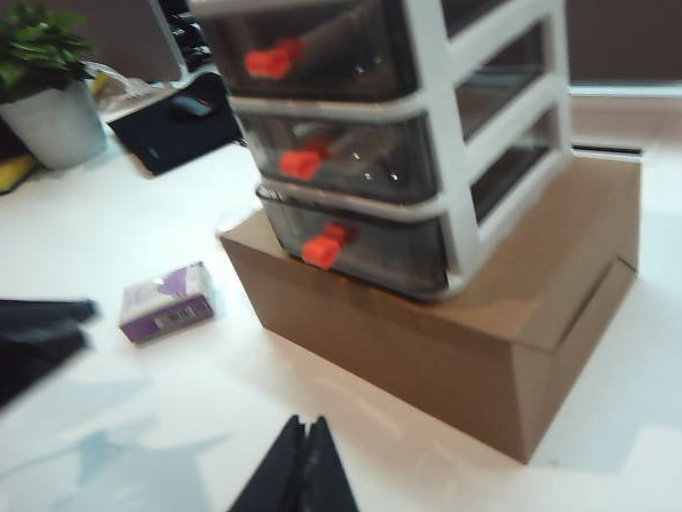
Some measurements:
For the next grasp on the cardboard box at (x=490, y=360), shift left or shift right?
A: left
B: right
B: right

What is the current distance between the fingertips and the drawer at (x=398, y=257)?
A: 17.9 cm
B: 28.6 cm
A: 17.9 cm

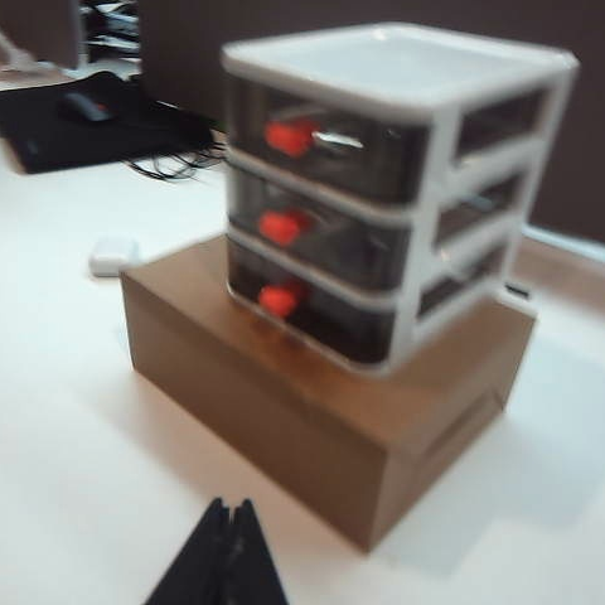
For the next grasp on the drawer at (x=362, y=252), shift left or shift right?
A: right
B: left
A: right

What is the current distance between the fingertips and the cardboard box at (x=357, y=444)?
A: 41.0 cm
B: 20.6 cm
B: 20.6 cm

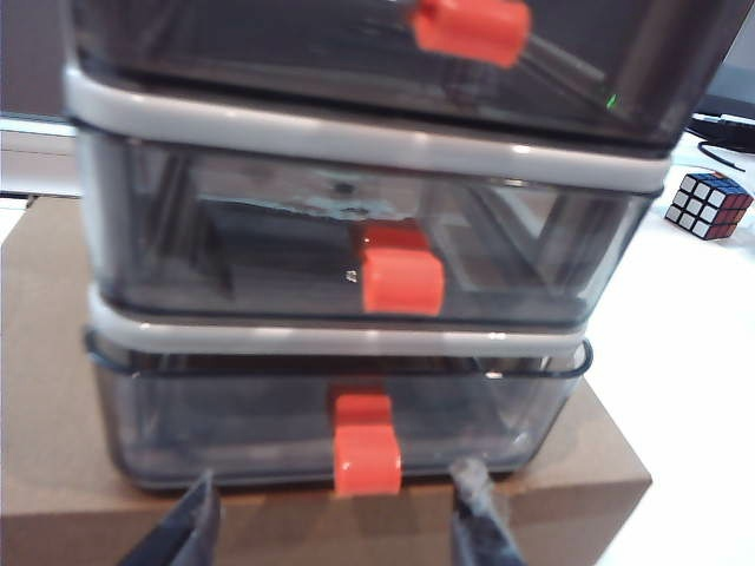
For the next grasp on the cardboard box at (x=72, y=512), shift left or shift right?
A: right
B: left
B: left

